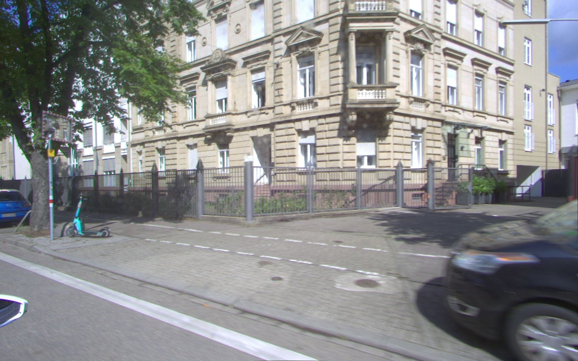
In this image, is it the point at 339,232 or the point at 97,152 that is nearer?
the point at 339,232

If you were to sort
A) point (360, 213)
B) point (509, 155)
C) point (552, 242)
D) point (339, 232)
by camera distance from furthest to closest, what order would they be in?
point (509, 155)
point (360, 213)
point (339, 232)
point (552, 242)

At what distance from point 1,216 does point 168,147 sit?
11238mm

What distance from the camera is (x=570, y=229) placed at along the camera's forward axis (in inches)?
108

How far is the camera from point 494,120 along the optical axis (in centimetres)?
1968

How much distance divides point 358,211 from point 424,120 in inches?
263

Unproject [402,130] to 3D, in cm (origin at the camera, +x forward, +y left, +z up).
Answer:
(1491, -570, 269)

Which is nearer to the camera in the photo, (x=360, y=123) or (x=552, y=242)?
(x=552, y=242)

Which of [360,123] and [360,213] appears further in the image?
[360,123]

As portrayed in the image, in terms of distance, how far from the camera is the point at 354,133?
571 inches

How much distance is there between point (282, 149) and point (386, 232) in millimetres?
9221

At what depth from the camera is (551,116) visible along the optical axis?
2405 centimetres

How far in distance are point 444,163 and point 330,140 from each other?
7.17 meters

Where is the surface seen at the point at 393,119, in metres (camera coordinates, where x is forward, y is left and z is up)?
(13.80, -4.88, 2.99)

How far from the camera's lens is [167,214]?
42.2 ft

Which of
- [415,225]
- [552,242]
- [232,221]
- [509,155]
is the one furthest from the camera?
[509,155]

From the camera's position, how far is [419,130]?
1587 cm

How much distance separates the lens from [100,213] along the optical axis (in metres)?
14.9

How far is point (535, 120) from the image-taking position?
22.7m

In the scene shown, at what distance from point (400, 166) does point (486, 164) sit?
8.56 m

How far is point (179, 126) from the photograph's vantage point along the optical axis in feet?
69.8

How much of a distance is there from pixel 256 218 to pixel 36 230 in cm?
688

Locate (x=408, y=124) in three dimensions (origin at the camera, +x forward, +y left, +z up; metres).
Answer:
(15.02, -6.08, 2.98)
